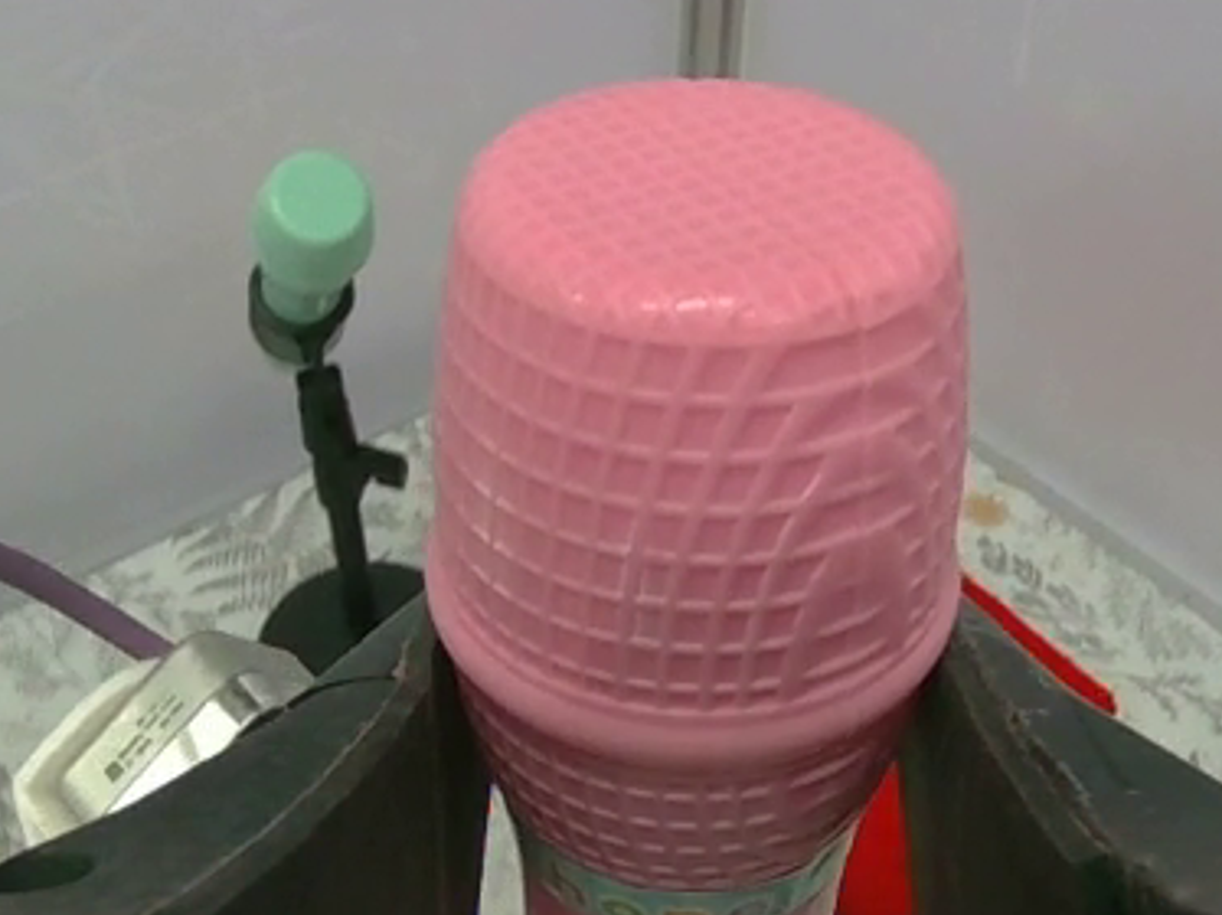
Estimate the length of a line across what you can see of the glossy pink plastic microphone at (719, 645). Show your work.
Real size ≈ 3.9 cm
Endpoints: (439, 635), (935, 654)
Apparent size = √((935 − 439)² + (654 − 635)²) = 496 px
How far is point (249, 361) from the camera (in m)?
0.837
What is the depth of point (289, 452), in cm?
89.0
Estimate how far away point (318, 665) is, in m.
0.721
